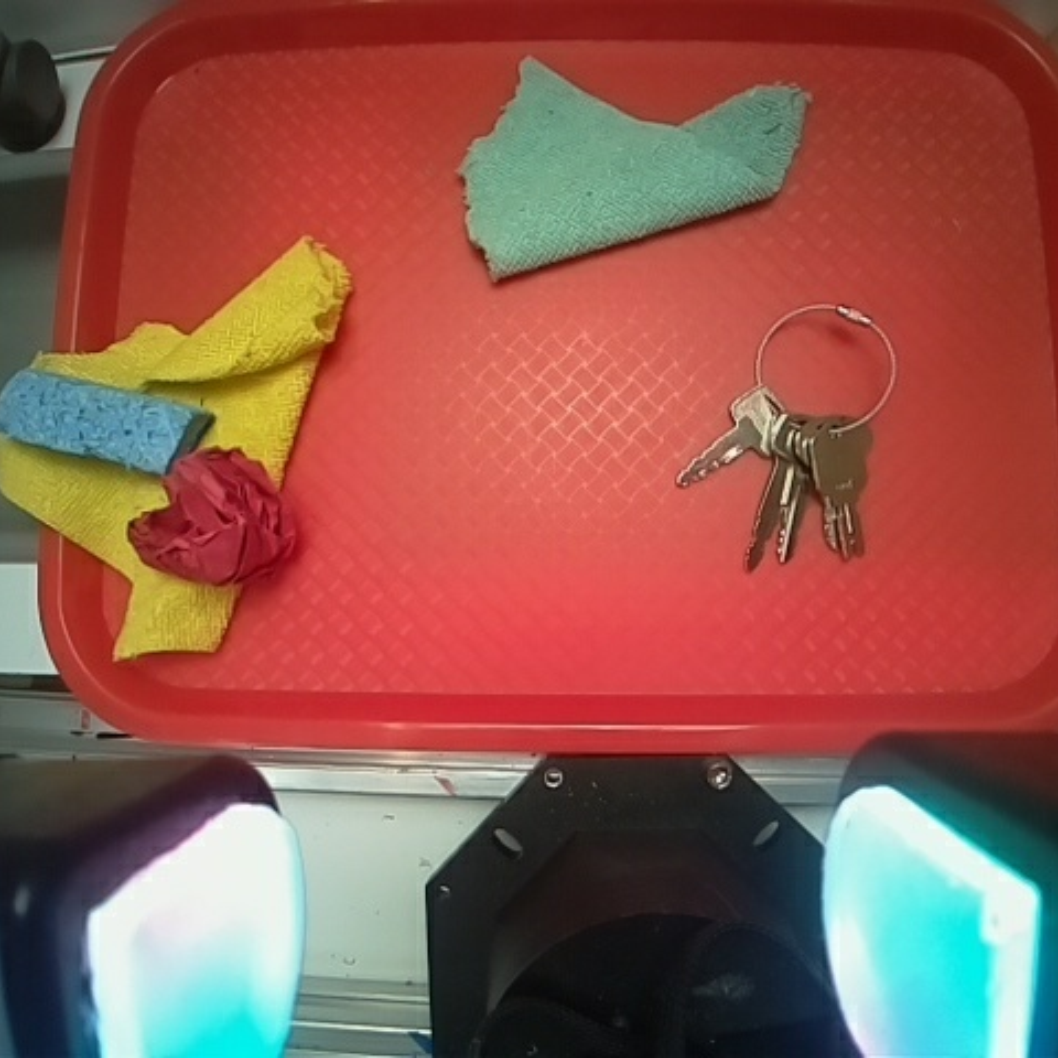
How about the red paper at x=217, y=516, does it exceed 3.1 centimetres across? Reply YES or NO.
YES.
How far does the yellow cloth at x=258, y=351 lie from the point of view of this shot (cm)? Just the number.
26.0
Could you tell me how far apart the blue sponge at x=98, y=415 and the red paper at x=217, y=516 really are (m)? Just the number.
0.065
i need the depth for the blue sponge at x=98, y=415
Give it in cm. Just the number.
25.4
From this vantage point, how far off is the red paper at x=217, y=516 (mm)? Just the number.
238
